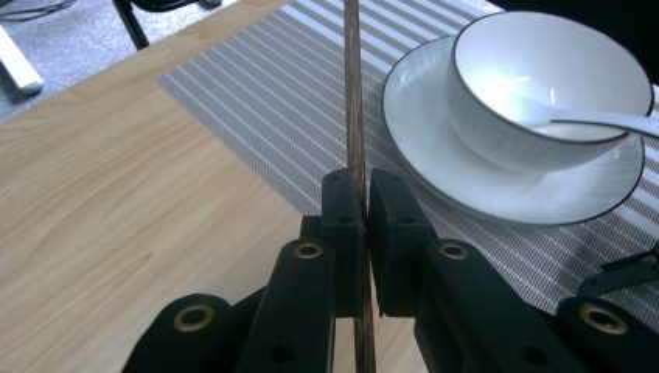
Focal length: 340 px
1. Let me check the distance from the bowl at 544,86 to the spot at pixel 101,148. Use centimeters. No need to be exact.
33 centimeters
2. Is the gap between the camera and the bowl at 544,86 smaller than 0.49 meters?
yes
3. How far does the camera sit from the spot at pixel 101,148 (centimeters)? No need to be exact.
26 centimeters
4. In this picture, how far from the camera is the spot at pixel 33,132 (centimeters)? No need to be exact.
27 centimeters
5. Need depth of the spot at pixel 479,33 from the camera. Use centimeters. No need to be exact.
22 centimeters
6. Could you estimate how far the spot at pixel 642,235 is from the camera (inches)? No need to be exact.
9 inches
